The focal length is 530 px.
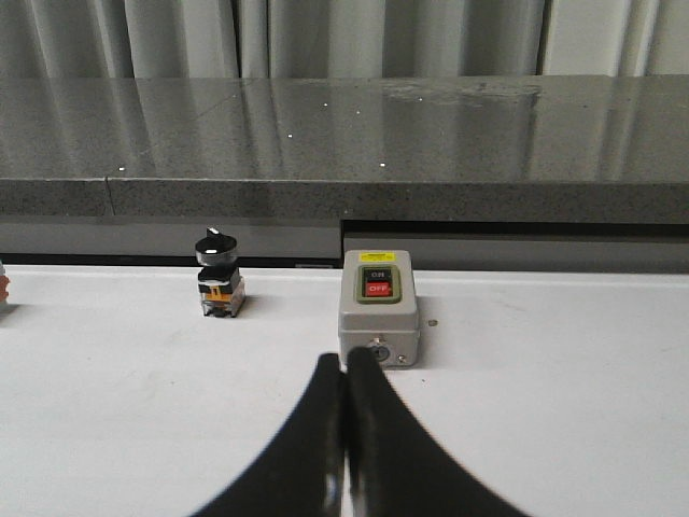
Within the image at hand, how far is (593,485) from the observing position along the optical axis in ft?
0.990

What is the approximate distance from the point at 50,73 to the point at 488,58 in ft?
2.882

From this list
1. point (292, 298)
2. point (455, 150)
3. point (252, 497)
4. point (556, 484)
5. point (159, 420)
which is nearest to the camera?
point (252, 497)

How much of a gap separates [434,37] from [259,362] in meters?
0.854

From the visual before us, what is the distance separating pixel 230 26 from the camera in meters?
1.017

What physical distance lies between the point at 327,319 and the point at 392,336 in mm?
91

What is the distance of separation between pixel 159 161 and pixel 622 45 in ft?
2.783

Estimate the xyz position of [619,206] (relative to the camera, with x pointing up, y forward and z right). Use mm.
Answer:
(35, 472, 246)

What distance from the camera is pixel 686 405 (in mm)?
356

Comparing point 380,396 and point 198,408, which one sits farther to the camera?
point 198,408

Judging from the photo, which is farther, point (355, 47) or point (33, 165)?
point (355, 47)

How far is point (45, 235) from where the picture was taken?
54.9 cm

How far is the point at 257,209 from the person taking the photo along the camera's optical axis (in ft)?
1.667

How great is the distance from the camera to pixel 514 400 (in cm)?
36.4

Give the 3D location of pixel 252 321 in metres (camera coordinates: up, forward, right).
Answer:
(-0.065, 0.456, -0.076)

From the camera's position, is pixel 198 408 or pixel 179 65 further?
pixel 179 65

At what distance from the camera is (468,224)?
51.3 centimetres

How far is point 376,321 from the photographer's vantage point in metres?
0.377

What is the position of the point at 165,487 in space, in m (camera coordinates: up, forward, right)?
(-0.139, 0.307, -0.101)

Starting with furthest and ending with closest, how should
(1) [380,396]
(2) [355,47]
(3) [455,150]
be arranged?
(2) [355,47] > (3) [455,150] > (1) [380,396]

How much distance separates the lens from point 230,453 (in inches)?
12.95

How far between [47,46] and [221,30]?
1.180 feet

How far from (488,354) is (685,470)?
0.139m
